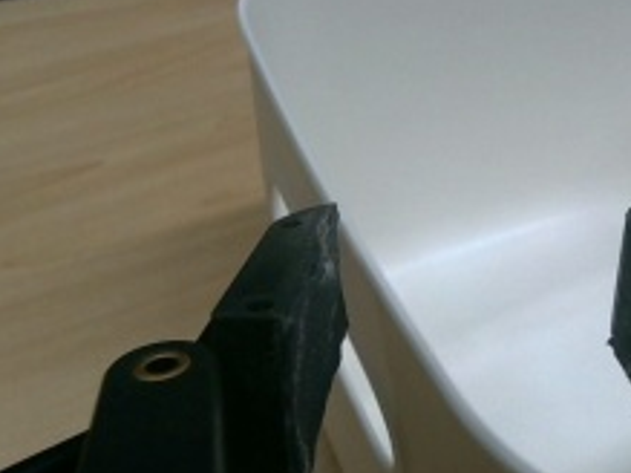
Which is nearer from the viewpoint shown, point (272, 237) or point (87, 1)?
point (272, 237)

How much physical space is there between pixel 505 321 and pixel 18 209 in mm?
239

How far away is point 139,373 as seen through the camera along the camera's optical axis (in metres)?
0.071

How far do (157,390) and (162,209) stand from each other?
26.9 centimetres

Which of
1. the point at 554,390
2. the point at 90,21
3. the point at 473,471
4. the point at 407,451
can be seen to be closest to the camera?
the point at 473,471

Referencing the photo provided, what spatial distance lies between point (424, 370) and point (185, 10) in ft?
1.409

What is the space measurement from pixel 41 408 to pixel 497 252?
0.203 meters

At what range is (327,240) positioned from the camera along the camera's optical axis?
97 millimetres

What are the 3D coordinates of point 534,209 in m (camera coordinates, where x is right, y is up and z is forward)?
(0.112, 0.014, 0.306)

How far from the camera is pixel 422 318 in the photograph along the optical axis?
273 mm

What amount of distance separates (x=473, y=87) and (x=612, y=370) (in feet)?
0.441

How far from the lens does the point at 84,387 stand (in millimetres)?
262

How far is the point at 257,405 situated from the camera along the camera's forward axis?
75 mm

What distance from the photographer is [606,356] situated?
0.830 ft

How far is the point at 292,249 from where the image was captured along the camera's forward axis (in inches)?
3.54

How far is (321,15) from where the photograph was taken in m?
0.225

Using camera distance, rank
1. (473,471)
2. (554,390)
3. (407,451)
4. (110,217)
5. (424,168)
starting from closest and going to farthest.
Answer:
1. (473,471)
2. (407,451)
3. (554,390)
4. (424,168)
5. (110,217)

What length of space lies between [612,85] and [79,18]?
0.354 meters

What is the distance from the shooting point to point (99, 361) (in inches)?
10.61

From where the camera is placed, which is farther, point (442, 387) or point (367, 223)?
point (367, 223)

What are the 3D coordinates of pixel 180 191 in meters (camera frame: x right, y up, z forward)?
(-0.067, 0.023, 0.336)

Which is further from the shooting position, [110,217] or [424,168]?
[110,217]

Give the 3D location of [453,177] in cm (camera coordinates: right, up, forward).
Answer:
(6.4, 2.7, 28.4)
